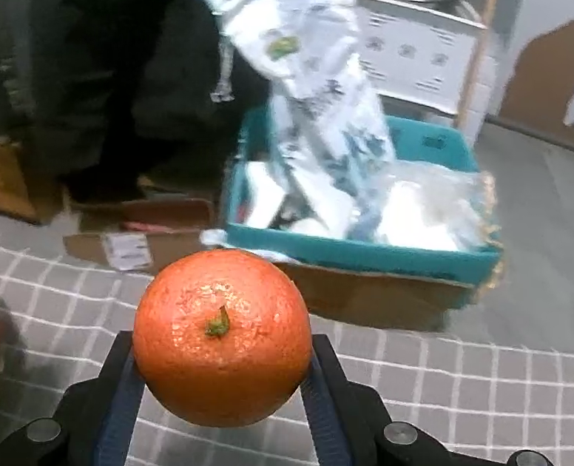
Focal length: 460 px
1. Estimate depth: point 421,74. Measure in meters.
Roughly 0.684m.
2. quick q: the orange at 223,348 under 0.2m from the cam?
yes
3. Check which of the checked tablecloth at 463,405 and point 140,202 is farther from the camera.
Point 140,202 is further.
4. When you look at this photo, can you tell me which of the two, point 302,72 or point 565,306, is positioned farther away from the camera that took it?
Point 565,306, I'd say.
